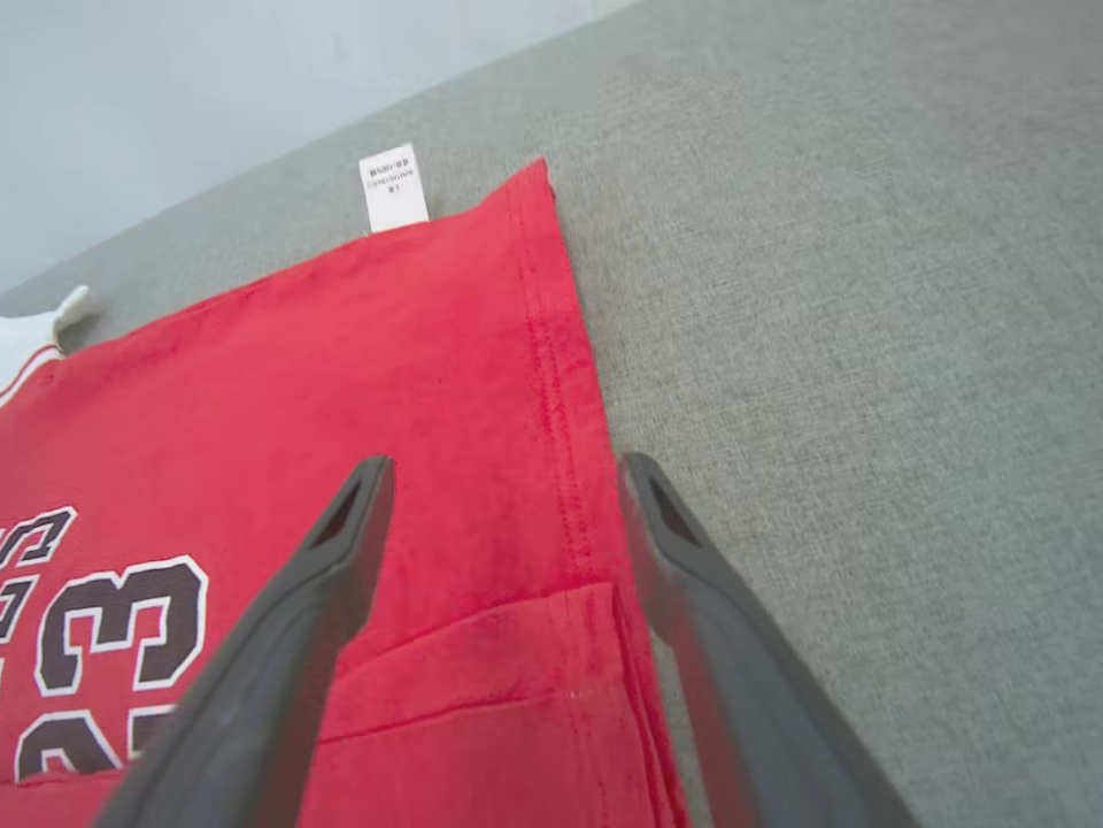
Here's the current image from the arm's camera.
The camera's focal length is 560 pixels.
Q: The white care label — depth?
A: 0.229 m.
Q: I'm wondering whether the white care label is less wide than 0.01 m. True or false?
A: False.
